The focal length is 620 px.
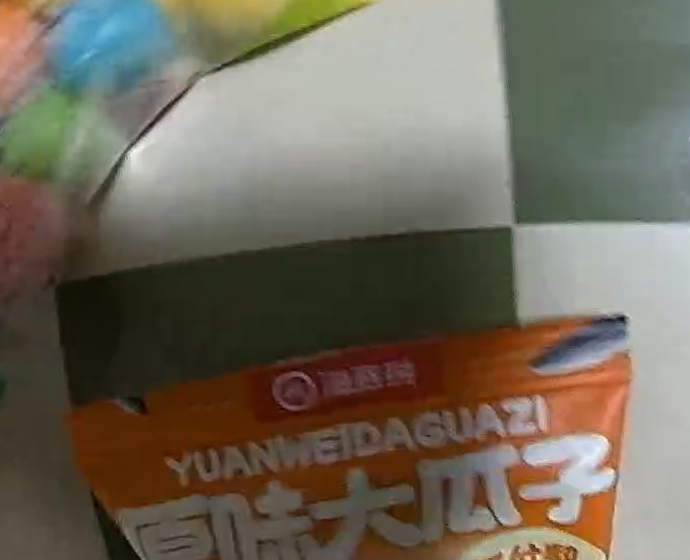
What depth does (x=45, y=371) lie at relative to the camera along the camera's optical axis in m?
0.081

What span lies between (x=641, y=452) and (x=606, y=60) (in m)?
0.052

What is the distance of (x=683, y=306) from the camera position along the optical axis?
72 mm

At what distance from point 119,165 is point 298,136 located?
0.024m

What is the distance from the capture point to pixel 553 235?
0.072 m

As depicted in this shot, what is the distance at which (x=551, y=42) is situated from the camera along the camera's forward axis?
70mm

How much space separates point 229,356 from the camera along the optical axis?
7.9 centimetres

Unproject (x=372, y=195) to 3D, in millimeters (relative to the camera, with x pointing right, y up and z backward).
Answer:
(3, 10, -73)

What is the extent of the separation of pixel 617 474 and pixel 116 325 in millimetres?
69

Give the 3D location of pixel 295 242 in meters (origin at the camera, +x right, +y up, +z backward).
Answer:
(-0.006, 0.005, -0.075)

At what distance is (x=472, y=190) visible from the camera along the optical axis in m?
0.073

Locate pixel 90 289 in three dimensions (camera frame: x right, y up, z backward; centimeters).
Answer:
(-3.4, 0.0, -7.9)

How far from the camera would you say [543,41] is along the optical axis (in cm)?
7.0

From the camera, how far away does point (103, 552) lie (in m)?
0.082

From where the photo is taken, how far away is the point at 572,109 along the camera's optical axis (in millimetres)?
71

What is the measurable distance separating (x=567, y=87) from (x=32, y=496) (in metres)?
0.092

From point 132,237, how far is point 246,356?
0.021 m
